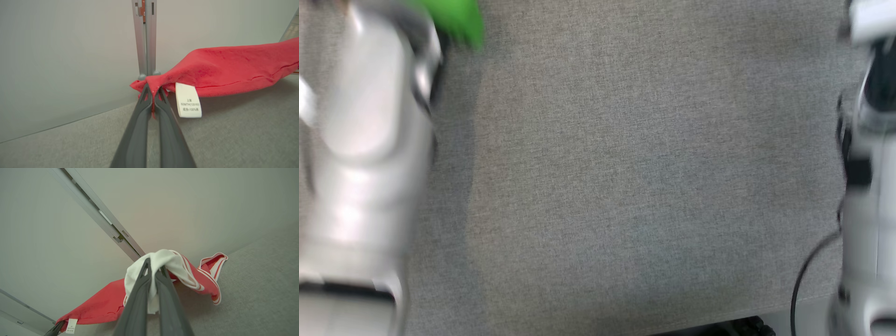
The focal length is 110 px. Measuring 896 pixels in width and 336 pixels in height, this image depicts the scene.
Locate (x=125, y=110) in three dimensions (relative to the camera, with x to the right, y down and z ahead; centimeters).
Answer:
(-4.2, 5.3, 19.9)

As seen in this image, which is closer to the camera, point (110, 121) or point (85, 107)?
point (110, 121)

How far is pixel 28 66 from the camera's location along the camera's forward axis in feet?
1.10

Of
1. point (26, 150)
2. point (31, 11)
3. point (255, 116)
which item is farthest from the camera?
point (31, 11)

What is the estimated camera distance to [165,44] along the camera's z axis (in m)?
0.45

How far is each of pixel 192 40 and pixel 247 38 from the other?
359 millimetres

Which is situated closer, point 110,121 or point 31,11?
point 110,121

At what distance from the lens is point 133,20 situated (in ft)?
1.19

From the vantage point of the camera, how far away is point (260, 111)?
0.587 feet

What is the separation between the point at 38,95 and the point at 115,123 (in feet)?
1.37

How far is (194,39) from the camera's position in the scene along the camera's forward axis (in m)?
0.48

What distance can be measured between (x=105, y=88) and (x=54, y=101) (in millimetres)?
199

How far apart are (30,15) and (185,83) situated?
0.41m

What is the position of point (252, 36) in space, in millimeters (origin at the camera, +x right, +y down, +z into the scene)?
(557, -236, 589)

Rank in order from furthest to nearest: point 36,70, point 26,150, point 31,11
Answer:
point 36,70, point 31,11, point 26,150

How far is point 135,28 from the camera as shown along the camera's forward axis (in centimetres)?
38.0

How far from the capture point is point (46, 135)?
0.516 ft

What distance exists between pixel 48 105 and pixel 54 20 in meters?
0.33

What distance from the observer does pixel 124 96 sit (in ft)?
1.75

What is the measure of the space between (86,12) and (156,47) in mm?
252

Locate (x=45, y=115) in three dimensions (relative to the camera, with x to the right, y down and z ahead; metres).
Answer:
(-0.423, 0.144, 0.444)

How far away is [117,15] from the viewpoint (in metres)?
0.34

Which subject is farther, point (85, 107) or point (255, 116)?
point (85, 107)
